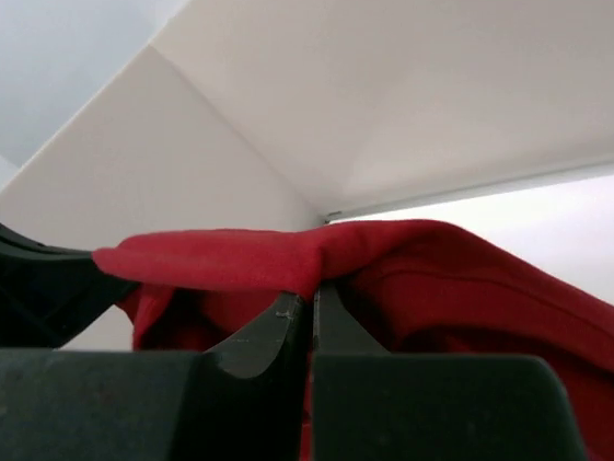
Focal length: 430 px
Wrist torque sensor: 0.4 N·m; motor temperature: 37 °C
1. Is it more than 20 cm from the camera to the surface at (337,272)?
No
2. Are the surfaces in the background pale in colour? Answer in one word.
Yes
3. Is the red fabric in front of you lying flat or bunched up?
Bunched up
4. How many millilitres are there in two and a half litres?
There are 2,500 millilitres in two and a half litres.
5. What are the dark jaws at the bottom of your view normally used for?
They are used for gripping and holding objects.
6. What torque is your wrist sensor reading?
0.4 N·m
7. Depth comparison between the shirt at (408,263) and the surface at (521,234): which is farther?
The surface at (521,234)
